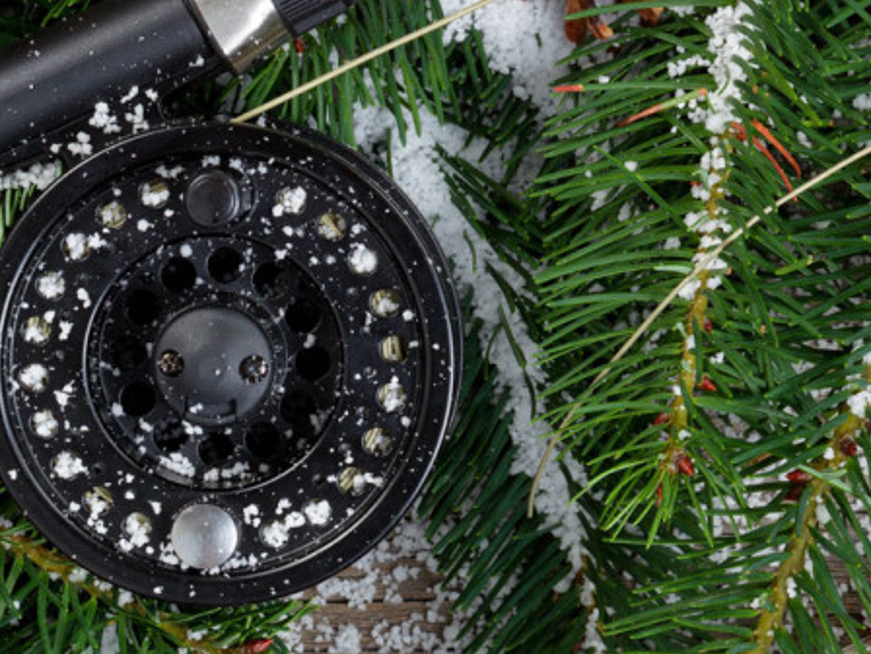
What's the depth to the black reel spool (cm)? It's roughly 34.3 centimetres from the lens.
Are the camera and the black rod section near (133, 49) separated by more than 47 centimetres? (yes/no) No
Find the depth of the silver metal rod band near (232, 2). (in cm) Its depth is about 32.2 centimetres.
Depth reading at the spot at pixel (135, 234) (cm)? Approximately 34.4 centimetres.
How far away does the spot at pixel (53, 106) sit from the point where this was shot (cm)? Roughly 32.7 centimetres.
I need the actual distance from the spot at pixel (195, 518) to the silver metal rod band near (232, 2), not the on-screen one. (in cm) 9.7 centimetres or so.
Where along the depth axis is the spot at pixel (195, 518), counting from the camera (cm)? 34.0 centimetres, roughly.
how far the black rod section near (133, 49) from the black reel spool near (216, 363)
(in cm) Roughly 6.2 centimetres in a straight line.
